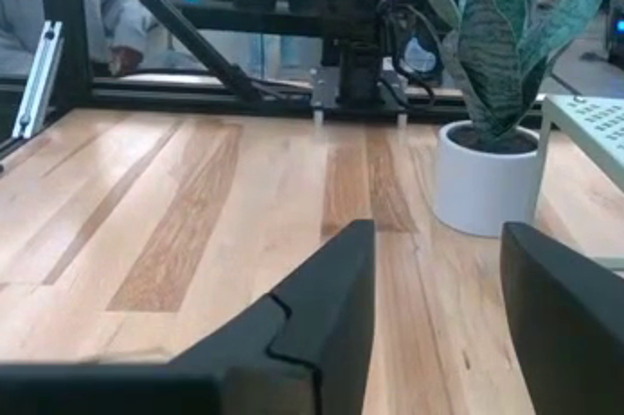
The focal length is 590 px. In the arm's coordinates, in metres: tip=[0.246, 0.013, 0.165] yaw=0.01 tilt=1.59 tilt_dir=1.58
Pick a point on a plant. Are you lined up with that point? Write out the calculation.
Plant: at (500, 52)
Where the gripper would land, going straight down: below the picture
Error right in the picture ≈ 0.077 m
Error up in the picture ≈ 0.339 m
Picture right, in the arm's axes = (cos(yaw), sin(yaw)) = (cos(0.01), sin(0.01)) = (1.000, 0.010)
Picture up, in the arm's axes = (-sin(yaw), cos(yaw)) = (-0.010, 1.000)
Move = error right × picture right + error up × picture up = 0.077 × (1.000, 0.010) + 0.339 × (-0.010, 1.000) = (0.074, 0.340) m
Target = tip + move = (0.246, 0.013) + (0.074, 0.340) = (0.320, 0.353) m
Length of the move = √(0.074² + 0.340²) = 0.348 m
Lined up (within 0.02 m)? 0.348 ≥ 0.02, so no
